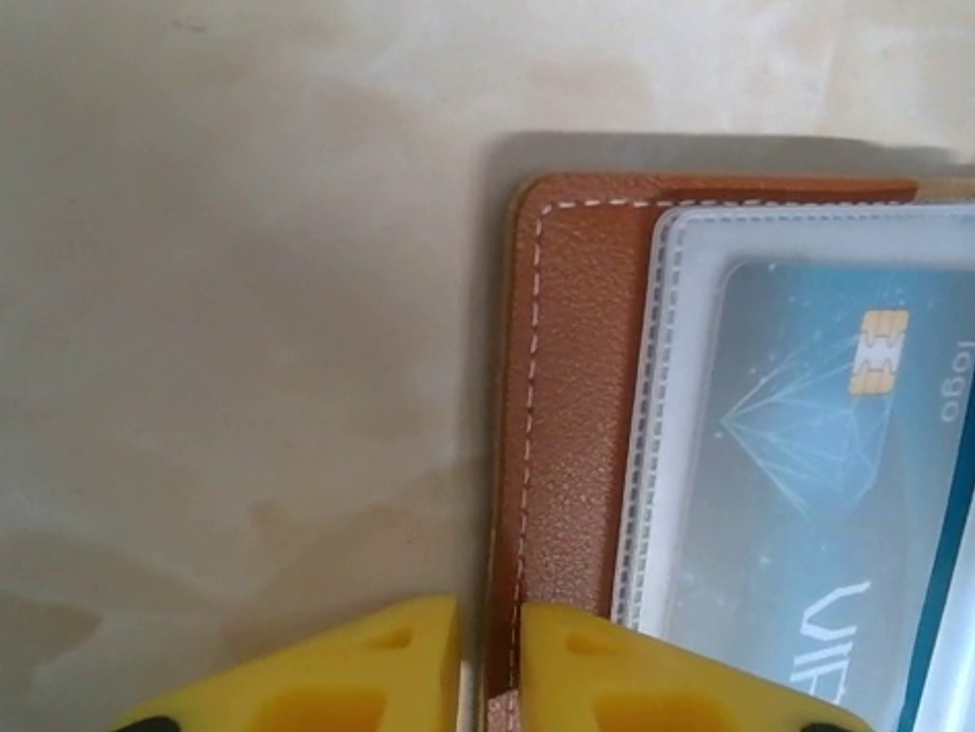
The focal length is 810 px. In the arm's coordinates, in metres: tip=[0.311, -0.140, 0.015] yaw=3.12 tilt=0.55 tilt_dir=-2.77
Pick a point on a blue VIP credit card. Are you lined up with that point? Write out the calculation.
Blue VIP credit card: at (852, 387)
Where the gripper would land: (491, 639)
Error right in the image ≈ 0.045 m
Error up in the image ≈ 0.027 m
Image right, in the arm's axes = (cos(yaw), sin(yaw)) = (cos(3.12), sin(3.12)) = (-1.000, 0.022)
Image up, in the arm's axes = (-sin(yaw), cos(yaw)) = (-0.022, -1.000)
Move = error right * image right + error up * image up = 0.045 * (-1.000, 0.022) + 0.027 * (-0.022, -1.000) = (-0.046, -0.026) m
Target = tip + move = (0.311, -0.140) + (-0.046, -0.026) = (0.265, -0.166) m
Distance to move = sqrt((-0.046)^2 + (-0.026)^2) = 0.053 m
Lined up (within 0.02 m)? 0.053 >= 0.02, so no
